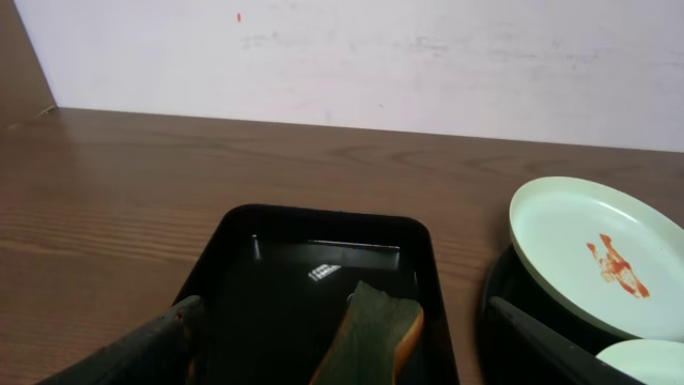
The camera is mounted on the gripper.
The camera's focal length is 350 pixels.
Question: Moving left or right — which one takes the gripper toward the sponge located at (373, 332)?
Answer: right

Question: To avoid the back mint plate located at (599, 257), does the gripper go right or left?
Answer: left

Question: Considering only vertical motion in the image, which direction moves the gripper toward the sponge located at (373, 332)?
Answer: down

